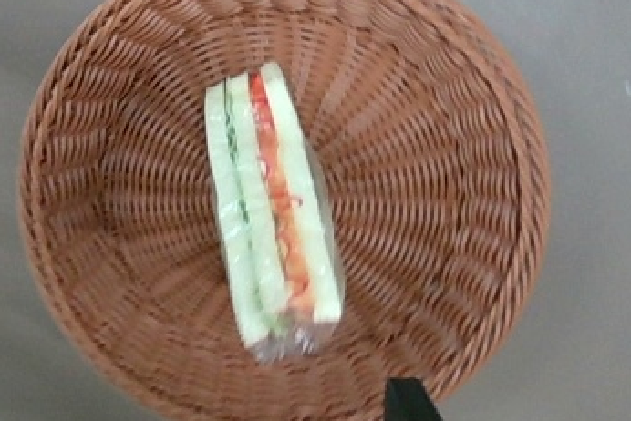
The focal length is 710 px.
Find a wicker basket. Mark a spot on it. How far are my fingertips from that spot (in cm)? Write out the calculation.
Where the fingertips would meet: pixel (182, 387), depth ≈ 16.3 cm
Wicker basket: pixel (418, 115), depth ≈ 40.9 cm
Forward = object depth - fingertip depth = 40.9 - 16.3 = 24.6 cm
Right of the fingertips ≈ 11.8 cm
Down from the fingertips ≈ -7.8 cm
Straight-line distance = √(forward² + right² + down²) = √(24.6² + 11.8² + (-7.8)²) = 28.4 cm
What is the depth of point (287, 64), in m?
0.407
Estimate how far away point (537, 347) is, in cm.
44.9
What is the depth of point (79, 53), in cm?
37.6
